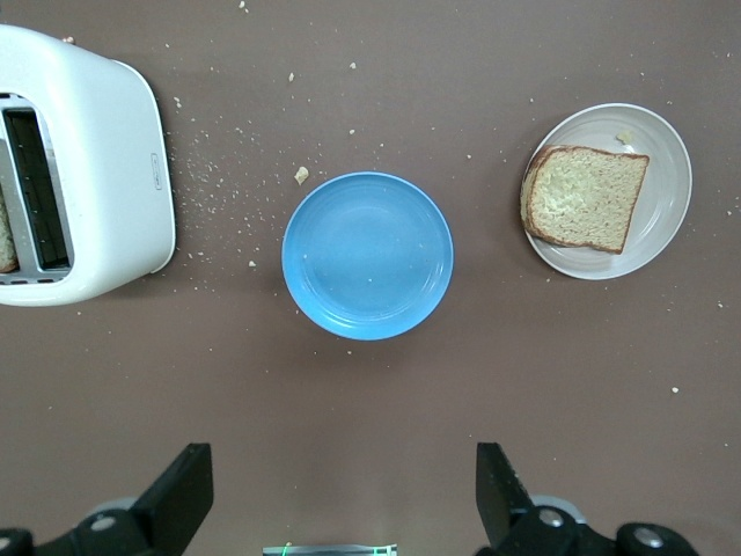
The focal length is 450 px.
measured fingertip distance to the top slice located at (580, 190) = 438 mm.
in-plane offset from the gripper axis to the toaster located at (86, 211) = 225 mm left, then 103 mm up.
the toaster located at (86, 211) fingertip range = 324 mm.
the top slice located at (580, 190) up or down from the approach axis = Up.
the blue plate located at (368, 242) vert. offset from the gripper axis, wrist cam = 77 mm up.
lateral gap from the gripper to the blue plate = 3 mm right.
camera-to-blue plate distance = 532 mm.
